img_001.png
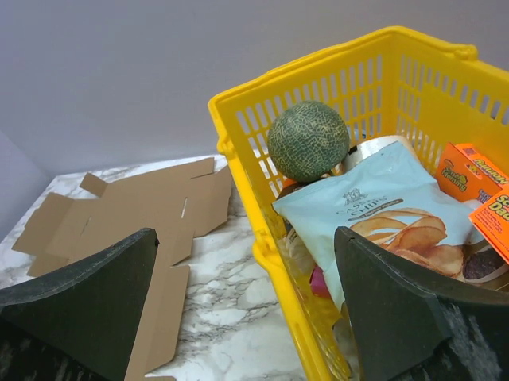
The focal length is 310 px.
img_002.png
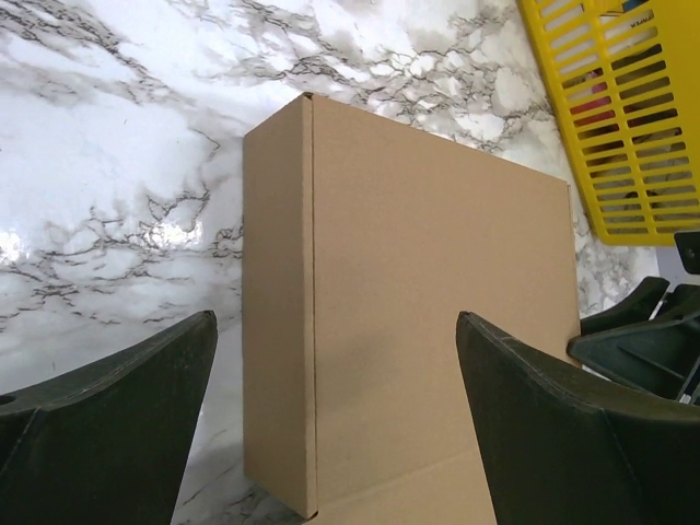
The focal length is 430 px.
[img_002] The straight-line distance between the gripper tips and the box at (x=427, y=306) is 91 millimetres.
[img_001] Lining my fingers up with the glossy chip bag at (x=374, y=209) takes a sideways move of 133 millimetres to the right.
